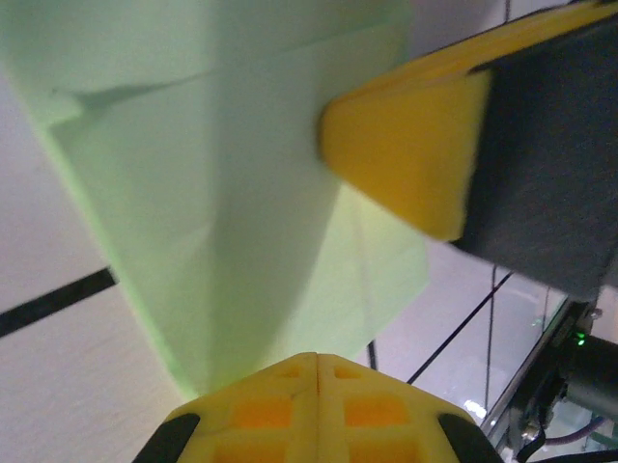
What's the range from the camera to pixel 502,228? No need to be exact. about 3 in
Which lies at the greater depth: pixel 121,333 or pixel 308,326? pixel 308,326
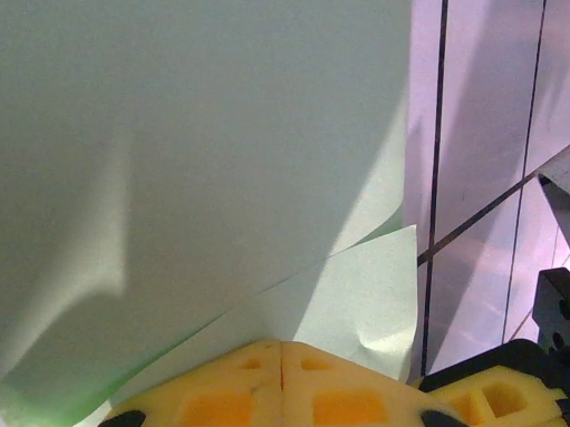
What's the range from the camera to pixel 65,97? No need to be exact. about 2 in
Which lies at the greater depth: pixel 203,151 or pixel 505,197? pixel 505,197
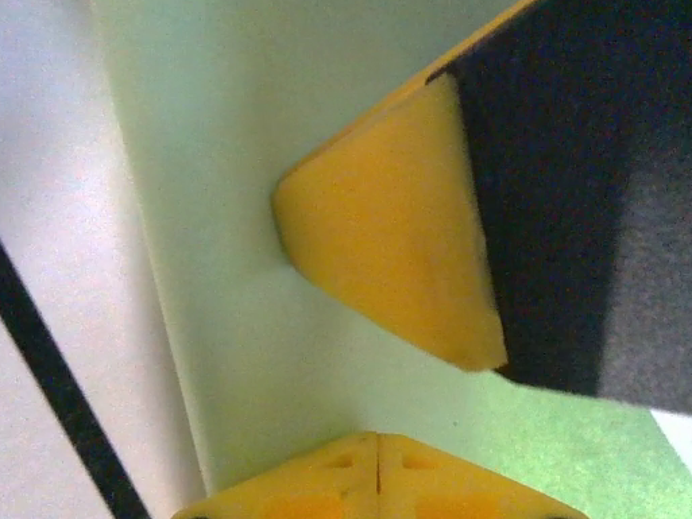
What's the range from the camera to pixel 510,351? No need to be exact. about 2 in
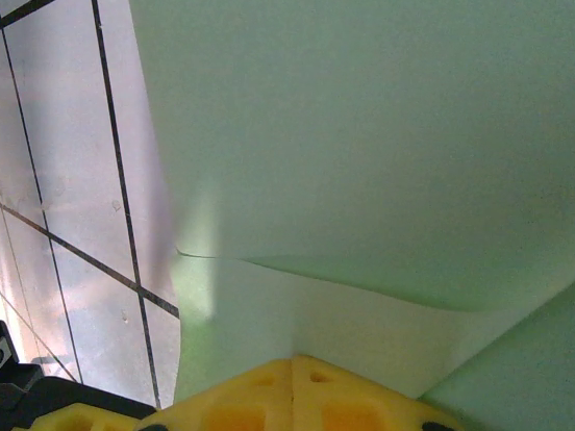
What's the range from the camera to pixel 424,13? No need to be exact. about 2 in
